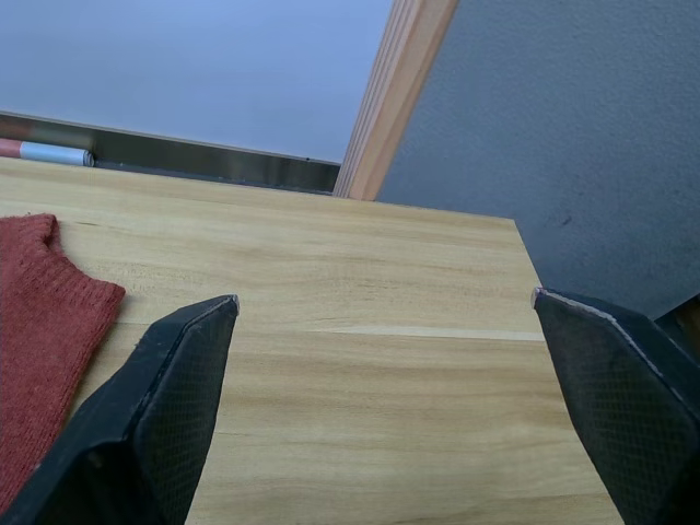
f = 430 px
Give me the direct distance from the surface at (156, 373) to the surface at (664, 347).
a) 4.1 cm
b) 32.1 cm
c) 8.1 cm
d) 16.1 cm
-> c) 8.1 cm
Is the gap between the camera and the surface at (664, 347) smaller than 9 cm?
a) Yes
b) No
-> a) Yes
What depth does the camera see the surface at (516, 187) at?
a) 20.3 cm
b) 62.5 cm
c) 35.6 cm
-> b) 62.5 cm
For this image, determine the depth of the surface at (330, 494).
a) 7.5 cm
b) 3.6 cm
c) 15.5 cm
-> c) 15.5 cm
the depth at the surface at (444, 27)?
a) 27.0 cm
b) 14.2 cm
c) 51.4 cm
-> a) 27.0 cm
